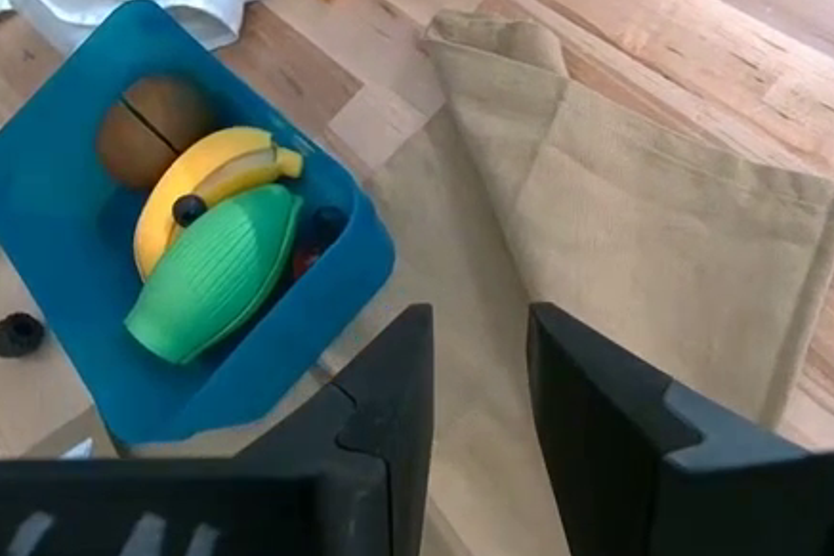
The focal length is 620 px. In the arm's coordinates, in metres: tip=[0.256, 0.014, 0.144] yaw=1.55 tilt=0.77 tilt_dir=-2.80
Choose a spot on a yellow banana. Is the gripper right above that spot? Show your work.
Yellow banana: pixel (235, 161)
Spot straight below the gripper: (578, 394)
Offset right in the picture ≈ -0.144 m
Offset up in the picture ≈ 0.105 m
Picture right, in the arm's axes = (cos(yaw), sin(yaw)) = (cos(1.55), sin(1.55)) = (0.021, 1.000)
Picture up, in the arm's axes = (-sin(yaw), cos(yaw)) = (-1.000, 0.021)
Move = offset right × picture right + offset up × picture up = -0.144 × (0.021, 1.000) + 0.105 × (-1.000, 0.021) = (-0.108, -0.142) m
New position = tip + move = (0.256, 0.014) + (-0.108, -0.142) = (0.148, -0.128) m
Length of the move = √((-0.108)² + (-0.142)²) = 0.178 m
Lined up (within 0.02 m)? 0.178 ≥ 0.02, so no
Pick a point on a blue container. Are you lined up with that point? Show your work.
Blue container: pixel (58, 211)
Spot straight below the gripper: (578, 394)
Offset right in the picture ≈ -0.253 m
Offset up in the picture ≈ 0.094 m
Picture right, in the arm's axes = (cos(yaw), sin(yaw)) = (cos(1.55), sin(1.55)) = (0.021, 1.000)
Picture up, in the arm's axes = (-sin(yaw), cos(yaw)) = (-1.000, 0.021)
Move = offset right × picture right + offset up × picture up = -0.253 × (0.021, 1.000) + 0.094 × (-1.000, 0.021) = (-0.099, -0.251) m
New position = tip + move = (0.256, 0.014) + (-0.099, -0.251) = (0.157, -0.237) m
Length of the move = √((-0.099)² + (-0.251)²) = 0.270 m
Lined up (within 0.02 m)? 0.270 ≥ 0.02, so no
